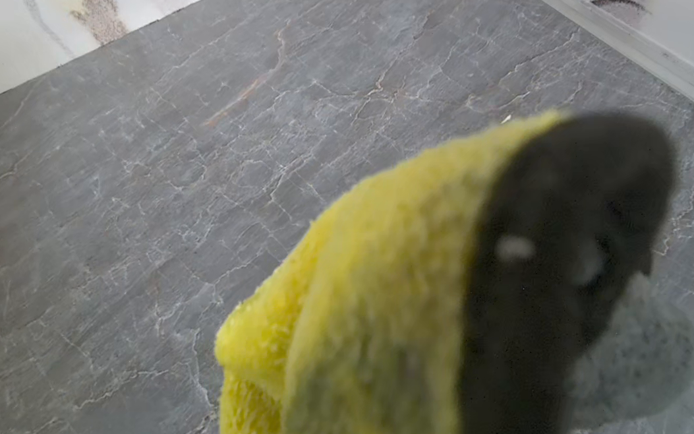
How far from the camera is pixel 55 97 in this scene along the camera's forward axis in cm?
41.8

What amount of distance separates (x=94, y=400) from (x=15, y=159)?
231 millimetres

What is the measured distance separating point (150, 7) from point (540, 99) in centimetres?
38.4

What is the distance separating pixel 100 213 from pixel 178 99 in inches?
4.09

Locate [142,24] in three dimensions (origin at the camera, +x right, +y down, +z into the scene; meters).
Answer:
(-0.207, -0.184, 0.449)

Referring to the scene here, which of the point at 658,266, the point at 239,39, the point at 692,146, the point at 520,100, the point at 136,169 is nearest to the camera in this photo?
the point at 658,266

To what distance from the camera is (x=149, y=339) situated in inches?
10.28

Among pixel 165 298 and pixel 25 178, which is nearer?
pixel 165 298

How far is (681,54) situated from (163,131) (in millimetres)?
403

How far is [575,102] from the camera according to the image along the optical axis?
26.6 centimetres

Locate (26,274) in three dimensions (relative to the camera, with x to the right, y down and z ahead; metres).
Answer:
(-0.203, 0.031, 0.310)

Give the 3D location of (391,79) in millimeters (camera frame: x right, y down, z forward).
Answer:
(34, -96, 318)

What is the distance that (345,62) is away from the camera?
340 millimetres

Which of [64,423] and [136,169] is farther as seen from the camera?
[136,169]

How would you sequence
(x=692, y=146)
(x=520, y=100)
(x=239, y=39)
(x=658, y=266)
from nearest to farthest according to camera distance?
(x=658, y=266)
(x=692, y=146)
(x=520, y=100)
(x=239, y=39)

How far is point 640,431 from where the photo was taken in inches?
7.08

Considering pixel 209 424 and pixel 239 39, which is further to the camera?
pixel 239 39

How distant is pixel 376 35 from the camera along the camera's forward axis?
0.35 metres

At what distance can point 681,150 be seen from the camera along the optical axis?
23.2 centimetres

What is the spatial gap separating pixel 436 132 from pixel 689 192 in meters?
0.14

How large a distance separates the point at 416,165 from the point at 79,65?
47.9 centimetres

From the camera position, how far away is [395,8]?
36.1 cm

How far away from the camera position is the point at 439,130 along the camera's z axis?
11.15 inches
